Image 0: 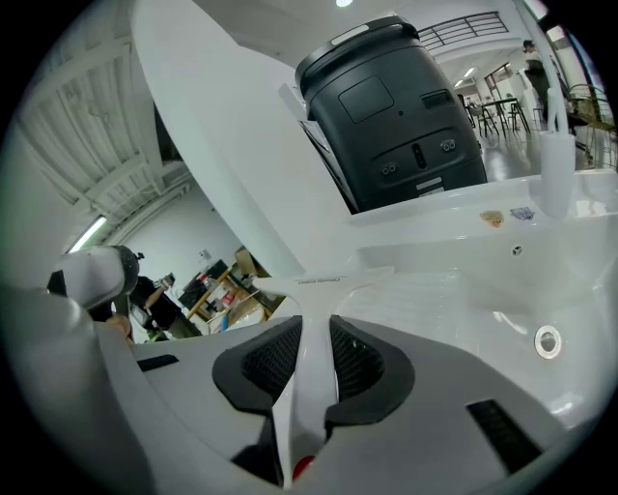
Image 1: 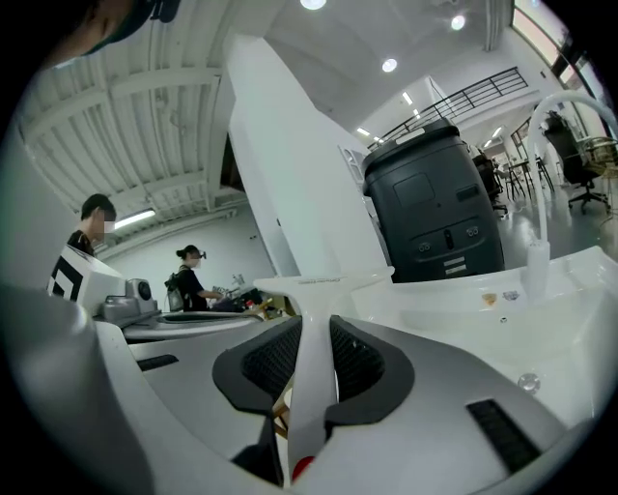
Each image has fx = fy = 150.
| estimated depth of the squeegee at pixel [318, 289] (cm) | 12.7 |
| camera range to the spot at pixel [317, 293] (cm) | 12.4 |
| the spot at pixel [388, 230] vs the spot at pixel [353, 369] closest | spot at pixel [353, 369] |
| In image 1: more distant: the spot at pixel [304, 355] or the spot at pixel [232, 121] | spot at pixel [232, 121] |
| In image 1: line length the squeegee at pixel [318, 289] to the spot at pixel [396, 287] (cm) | 45.1 |
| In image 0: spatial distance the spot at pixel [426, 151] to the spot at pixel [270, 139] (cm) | 49.2 |
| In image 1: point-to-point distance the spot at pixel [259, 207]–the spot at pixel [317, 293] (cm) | 137.7 |
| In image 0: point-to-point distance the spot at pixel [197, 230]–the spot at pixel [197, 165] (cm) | 379.3 |
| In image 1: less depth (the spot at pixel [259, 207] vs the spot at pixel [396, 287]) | spot at pixel [396, 287] |
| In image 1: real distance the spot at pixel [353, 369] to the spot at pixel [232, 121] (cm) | 215.3 |
